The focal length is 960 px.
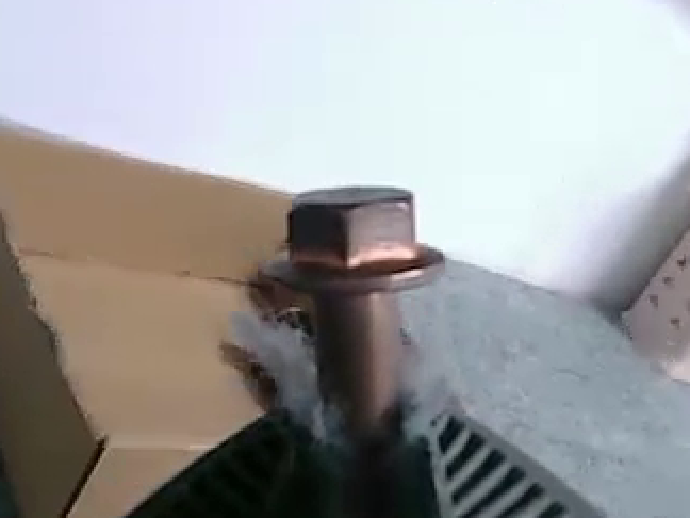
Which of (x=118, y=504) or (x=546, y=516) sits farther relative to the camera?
(x=118, y=504)

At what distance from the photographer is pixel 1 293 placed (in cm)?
30.3

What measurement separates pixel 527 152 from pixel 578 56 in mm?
65

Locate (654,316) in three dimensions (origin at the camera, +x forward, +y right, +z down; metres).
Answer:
(0.653, 0.214, 0.040)

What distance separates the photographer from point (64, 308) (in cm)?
36.8

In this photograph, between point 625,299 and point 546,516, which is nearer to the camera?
point 546,516

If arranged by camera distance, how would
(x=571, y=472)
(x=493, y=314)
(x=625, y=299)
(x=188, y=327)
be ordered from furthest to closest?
1. (x=625, y=299)
2. (x=493, y=314)
3. (x=571, y=472)
4. (x=188, y=327)

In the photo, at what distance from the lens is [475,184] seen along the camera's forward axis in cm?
58.6

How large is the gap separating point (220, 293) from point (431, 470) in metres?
0.330

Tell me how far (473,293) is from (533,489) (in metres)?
0.486

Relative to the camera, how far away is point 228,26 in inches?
18.75

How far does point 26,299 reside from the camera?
0.287 meters

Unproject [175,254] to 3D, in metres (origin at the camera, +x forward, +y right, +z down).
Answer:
(0.415, -0.072, -0.002)

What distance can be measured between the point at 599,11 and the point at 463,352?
20.9 centimetres

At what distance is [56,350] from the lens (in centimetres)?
26.7

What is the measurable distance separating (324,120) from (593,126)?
17.7cm

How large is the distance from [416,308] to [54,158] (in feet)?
0.756

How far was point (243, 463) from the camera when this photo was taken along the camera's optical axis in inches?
4.61

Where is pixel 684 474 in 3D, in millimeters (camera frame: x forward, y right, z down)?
(523, 188, 119)

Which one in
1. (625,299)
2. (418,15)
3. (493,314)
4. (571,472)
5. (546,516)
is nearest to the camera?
(546,516)

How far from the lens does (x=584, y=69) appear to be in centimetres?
56.1

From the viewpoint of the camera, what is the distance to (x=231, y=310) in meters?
0.424
